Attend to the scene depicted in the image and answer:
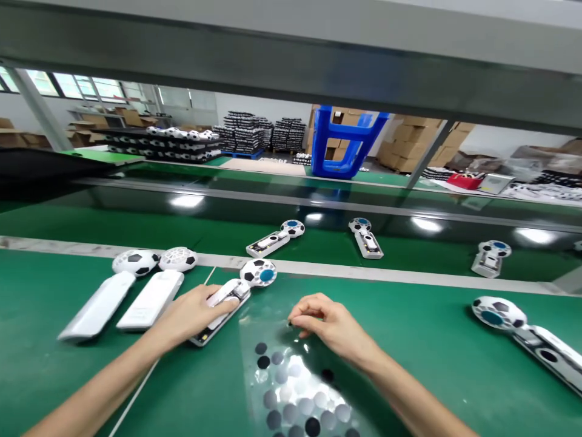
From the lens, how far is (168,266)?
352mm

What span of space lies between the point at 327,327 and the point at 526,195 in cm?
191.2

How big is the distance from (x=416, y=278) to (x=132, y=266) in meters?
0.55

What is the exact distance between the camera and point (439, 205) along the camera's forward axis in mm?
1454

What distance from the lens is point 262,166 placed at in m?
1.19

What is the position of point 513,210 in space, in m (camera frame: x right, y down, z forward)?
(1.435, -0.073, 1.160)

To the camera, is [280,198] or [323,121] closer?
[280,198]

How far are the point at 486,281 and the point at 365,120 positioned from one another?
117.5 cm

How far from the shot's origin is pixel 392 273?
1.367ft

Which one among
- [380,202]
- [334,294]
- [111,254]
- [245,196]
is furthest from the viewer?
[380,202]

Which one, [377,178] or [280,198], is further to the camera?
[377,178]

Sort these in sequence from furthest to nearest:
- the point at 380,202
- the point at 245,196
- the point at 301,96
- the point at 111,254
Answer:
the point at 380,202 → the point at 301,96 → the point at 245,196 → the point at 111,254

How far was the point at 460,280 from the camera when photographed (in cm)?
40.9

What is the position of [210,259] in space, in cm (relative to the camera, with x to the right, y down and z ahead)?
(-16.9, 11.2, 40.6)

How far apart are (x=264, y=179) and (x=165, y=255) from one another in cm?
72.2

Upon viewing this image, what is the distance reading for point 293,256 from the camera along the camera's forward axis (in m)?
0.47

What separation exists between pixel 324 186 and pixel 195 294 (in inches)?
40.20

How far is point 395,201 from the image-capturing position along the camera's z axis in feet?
3.57

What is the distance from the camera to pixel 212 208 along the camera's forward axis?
1999mm

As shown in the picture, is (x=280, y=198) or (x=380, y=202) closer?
(x=280, y=198)

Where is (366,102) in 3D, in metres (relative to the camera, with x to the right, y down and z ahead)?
(0.314, -0.638, 0.755)

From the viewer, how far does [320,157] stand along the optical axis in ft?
3.44

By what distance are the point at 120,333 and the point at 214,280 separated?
0.479 ft
